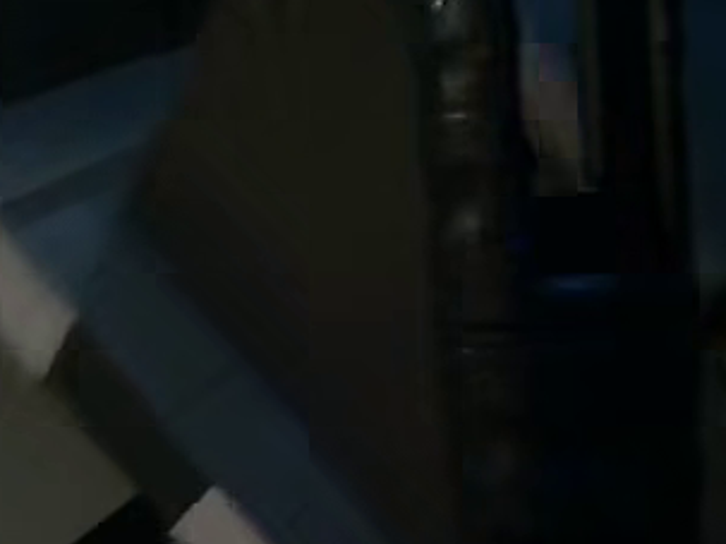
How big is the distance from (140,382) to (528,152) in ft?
3.322

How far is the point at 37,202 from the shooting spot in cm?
122.3

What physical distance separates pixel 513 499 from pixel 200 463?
99.5cm

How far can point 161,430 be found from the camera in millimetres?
1053

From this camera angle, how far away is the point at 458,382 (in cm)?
7.4

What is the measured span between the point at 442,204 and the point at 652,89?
1.8 cm

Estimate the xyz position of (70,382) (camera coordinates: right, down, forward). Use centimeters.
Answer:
(-34.4, 13.3, 118.7)

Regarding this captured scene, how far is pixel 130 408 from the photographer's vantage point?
42.62 inches

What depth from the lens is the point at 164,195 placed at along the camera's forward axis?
3.405 feet

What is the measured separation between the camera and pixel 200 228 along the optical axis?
3.358 ft

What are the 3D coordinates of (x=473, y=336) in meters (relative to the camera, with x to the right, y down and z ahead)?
(0.008, 0.005, 0.073)

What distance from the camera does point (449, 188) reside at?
75 mm

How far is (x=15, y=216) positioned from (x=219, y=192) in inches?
13.73

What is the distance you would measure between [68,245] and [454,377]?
3.893 feet

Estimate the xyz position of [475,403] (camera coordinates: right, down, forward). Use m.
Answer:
(0.009, 0.010, 0.073)

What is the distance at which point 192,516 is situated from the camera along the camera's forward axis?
1045mm

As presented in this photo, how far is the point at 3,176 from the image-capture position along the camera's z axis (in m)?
1.221
